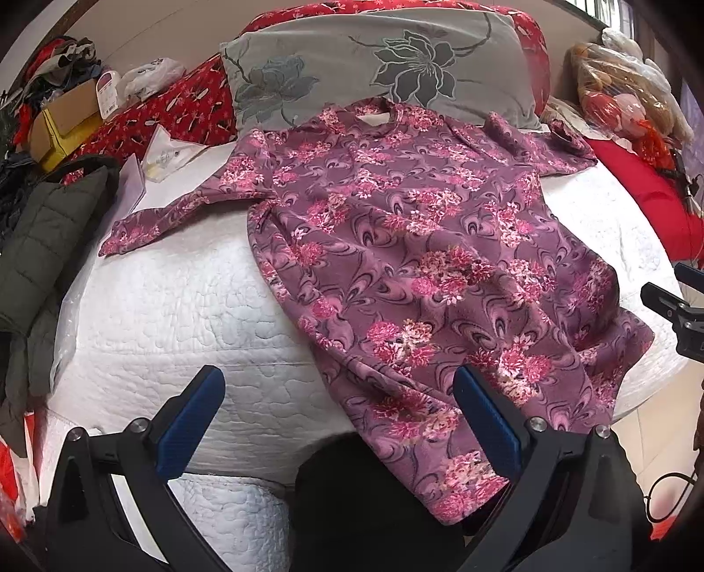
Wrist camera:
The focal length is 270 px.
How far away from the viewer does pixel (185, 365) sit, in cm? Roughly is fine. 21 cm.
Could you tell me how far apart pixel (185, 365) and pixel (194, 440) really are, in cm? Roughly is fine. 17 cm.
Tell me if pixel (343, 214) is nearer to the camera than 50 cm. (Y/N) Y.
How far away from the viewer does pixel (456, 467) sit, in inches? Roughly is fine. 5 in.
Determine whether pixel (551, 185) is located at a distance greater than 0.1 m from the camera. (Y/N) Y.
